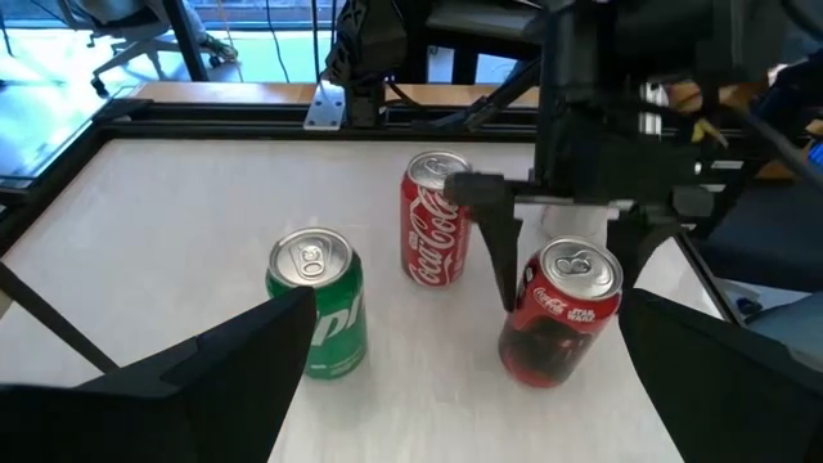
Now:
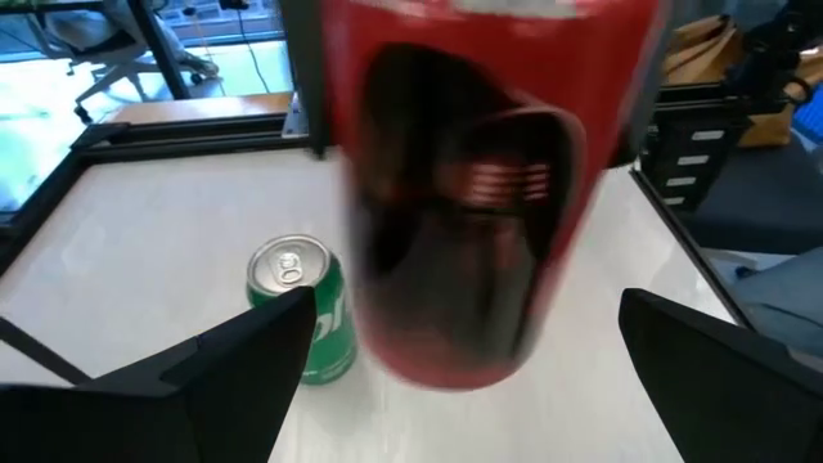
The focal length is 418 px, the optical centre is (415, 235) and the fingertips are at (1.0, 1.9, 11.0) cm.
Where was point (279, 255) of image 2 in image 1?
[302, 246]
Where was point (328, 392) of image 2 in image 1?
[336, 388]
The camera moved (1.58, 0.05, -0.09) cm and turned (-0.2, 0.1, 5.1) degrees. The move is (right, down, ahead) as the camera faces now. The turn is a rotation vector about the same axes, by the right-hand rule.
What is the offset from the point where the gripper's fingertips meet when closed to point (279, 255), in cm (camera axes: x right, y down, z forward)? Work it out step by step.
Match in image 1: (302, 246)
Lens distortion: small
Without the rotation = (302, 246) rotated by (0.2, -0.1, -5.1) degrees = (303, 255)
Disparity in x = 303 - 279 = 24 px
Pixels from centre = 303 - 415 = -112 px
Depth = (focal length × move right - pixels from centre × move ahead) / disparity = (418 × 1.58 - (-112) × (-0.09)) / 24 = (660.44 - 10.08) / 24 = 650.36 / 24 = 27.1 cm
Right of the camera = (x - centre x) × depth / focal length = (279 - 415) × 27.1 / 418 = -8.8 cm
Down from the camera = (y - centre y) × depth / focal length = (255 - 235) × 27.1 / 418 = 1.3 cm
From the fingertips = (right, down, depth) - fingertips = (-8.8, 1.3, 27.1) - (1.0, 1.9, 11.0) = (-9.8, -0.6, 16.1) cm
Between the fingers? no
